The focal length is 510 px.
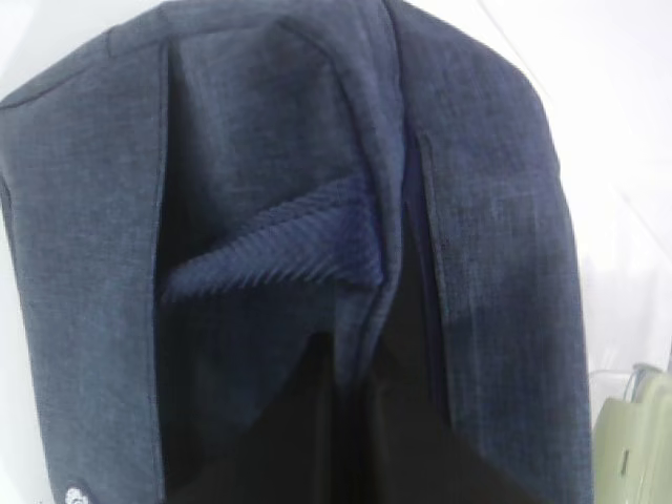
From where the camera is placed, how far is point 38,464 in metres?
0.220

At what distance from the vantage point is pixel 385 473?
6.7 centimetres

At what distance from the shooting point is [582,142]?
1.675ft

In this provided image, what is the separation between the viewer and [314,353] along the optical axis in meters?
0.103

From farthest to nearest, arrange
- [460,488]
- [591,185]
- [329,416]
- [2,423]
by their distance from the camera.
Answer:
[591,185] → [2,423] → [329,416] → [460,488]

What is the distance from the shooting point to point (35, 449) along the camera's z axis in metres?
0.220

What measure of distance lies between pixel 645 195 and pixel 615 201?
64 millimetres

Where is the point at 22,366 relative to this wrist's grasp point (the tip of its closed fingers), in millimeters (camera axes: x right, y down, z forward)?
(-132, 19, 95)

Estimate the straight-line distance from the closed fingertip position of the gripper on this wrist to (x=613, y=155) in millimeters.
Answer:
534

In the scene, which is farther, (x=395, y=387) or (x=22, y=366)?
(x=22, y=366)

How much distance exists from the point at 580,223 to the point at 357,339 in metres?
0.479

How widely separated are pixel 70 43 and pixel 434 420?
0.220m

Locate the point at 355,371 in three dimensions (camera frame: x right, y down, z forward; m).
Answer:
(0.004, 0.025, 0.095)

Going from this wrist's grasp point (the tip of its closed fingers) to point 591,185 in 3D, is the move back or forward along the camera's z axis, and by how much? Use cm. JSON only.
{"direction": "forward", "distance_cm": 40.7}

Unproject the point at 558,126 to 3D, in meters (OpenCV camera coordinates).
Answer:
(0.204, -0.100, 0.479)

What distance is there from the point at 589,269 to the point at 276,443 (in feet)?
1.722

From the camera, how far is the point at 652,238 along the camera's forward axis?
629 millimetres

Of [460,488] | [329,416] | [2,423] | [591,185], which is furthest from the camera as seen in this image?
[591,185]

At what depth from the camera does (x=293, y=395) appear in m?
0.089

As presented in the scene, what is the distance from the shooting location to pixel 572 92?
48.9 centimetres

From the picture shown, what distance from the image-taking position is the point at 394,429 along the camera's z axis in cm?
7.8

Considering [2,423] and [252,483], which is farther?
[2,423]

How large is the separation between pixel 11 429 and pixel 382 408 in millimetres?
199

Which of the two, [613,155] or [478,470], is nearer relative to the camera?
[478,470]

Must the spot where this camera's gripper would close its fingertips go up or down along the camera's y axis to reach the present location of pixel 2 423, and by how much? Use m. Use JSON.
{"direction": "down", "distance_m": 0.042}

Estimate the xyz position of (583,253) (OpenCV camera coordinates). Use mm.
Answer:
(246, 19, 518)

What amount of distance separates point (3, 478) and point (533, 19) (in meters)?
0.468
